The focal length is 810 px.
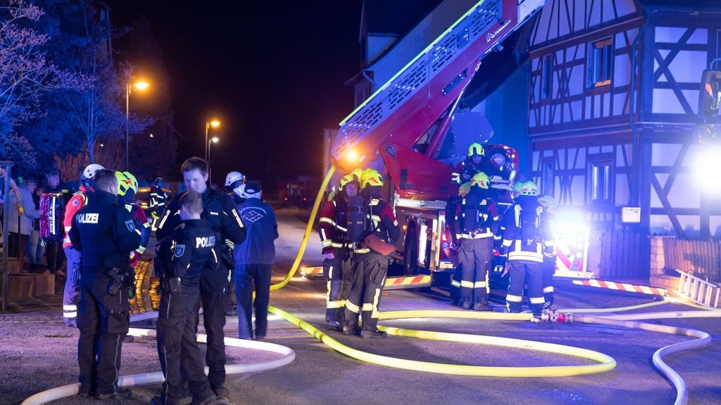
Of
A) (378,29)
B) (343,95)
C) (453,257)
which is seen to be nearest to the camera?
(453,257)

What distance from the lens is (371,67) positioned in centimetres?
4144

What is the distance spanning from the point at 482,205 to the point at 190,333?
6.61 metres

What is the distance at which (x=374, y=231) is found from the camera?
385 inches

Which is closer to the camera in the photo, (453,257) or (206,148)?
(453,257)

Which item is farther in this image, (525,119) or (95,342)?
(525,119)

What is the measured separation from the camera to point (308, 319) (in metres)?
11.1

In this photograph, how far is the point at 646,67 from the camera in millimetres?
20961

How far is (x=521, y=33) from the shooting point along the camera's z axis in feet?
90.8

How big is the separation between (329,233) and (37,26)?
66.5 ft

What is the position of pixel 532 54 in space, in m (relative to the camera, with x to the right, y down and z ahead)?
(5.56, -4.77, 26.34)

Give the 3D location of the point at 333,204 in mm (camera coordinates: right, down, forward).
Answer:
(-341, 21, 10372)

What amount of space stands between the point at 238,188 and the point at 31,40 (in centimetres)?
843

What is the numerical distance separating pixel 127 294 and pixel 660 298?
428 inches

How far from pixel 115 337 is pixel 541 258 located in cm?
682

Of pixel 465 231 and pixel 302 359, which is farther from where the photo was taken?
pixel 465 231

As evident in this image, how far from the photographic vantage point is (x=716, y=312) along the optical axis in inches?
486

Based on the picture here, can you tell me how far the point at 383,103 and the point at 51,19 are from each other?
16.5 meters

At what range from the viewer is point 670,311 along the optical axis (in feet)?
42.2

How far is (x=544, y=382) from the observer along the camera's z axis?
7580 mm

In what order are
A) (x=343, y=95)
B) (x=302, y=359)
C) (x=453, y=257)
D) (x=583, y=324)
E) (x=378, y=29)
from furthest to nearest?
(x=343, y=95)
(x=378, y=29)
(x=453, y=257)
(x=583, y=324)
(x=302, y=359)

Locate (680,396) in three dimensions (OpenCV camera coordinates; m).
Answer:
(2.64, 1.60, 6.77)

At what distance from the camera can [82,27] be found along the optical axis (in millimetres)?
31262
